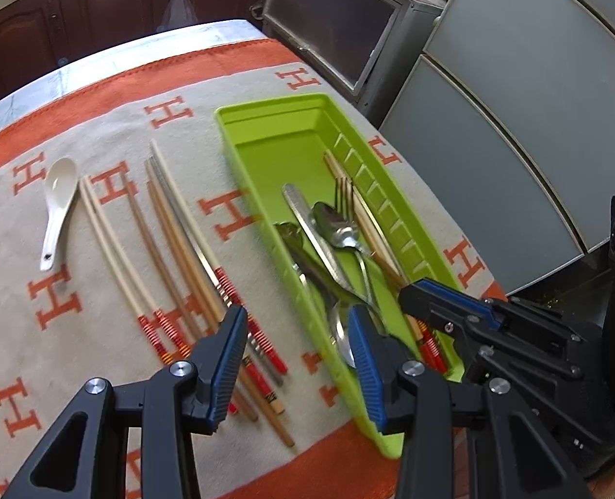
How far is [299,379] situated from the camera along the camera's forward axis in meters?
0.200

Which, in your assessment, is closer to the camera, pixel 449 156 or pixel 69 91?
pixel 69 91

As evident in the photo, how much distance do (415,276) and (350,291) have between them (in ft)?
0.208

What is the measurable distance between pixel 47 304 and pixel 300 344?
0.207 metres

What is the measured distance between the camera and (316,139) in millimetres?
299

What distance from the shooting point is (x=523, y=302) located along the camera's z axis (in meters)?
0.154

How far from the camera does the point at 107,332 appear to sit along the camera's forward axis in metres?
0.177

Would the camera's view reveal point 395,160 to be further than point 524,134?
No

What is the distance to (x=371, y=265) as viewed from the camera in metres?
0.249

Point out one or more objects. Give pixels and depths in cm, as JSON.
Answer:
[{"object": "white ceramic spoon", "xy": [57, 198], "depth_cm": 20.0}, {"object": "lime green tray", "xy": [258, 154], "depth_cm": 27.2}]

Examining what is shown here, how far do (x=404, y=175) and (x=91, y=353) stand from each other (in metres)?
0.339

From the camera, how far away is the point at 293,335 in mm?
213

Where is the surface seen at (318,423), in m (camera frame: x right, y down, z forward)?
(0.009, 0.126, 0.189)

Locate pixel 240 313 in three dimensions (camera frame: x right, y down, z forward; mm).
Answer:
(-26, 25, 113)

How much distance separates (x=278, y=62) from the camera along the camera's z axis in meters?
0.353

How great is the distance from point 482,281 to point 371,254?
13.8cm

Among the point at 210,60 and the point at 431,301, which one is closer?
the point at 431,301

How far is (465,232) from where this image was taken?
0.649 meters
